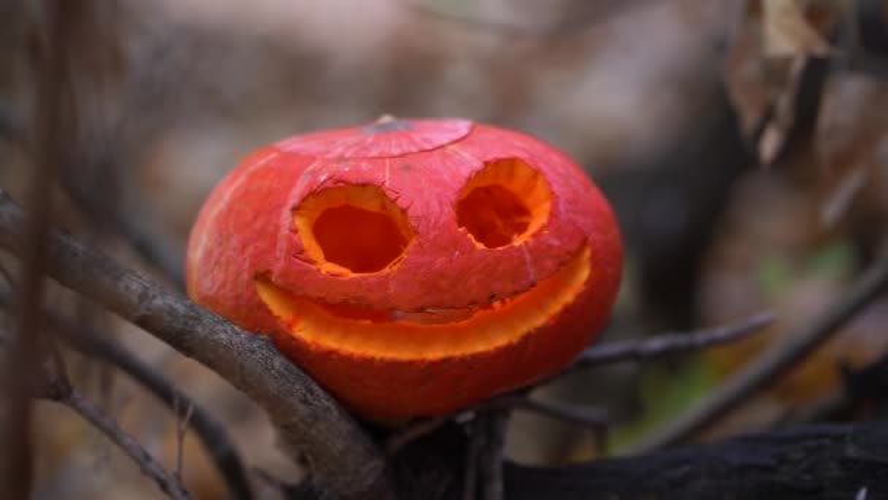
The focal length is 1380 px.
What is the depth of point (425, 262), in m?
0.55
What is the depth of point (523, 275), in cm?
55.5
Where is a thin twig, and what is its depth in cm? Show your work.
Pixel: (668, 344)
Edge pixels: (565, 370), (773, 320)
Size in pixels = √((773 − 565)² + (370 − 320)²) = 214 px
Physical size ≈ 10.9 cm
Depth = focal length × physical size / size in pixels = 1380 × 10.9 / 214 = 70.3 cm
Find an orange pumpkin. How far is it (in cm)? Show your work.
Pixel: (409, 259)
Edge pixels: (190, 247), (619, 274)
Size in pixels = √((619 − 190)² + (274 − 247)²) = 430 px
Physical size ≈ 17.6 cm
Depth = focal length × physical size / size in pixels = 1380 × 17.6 / 430 = 56.5 cm
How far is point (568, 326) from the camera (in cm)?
57.5
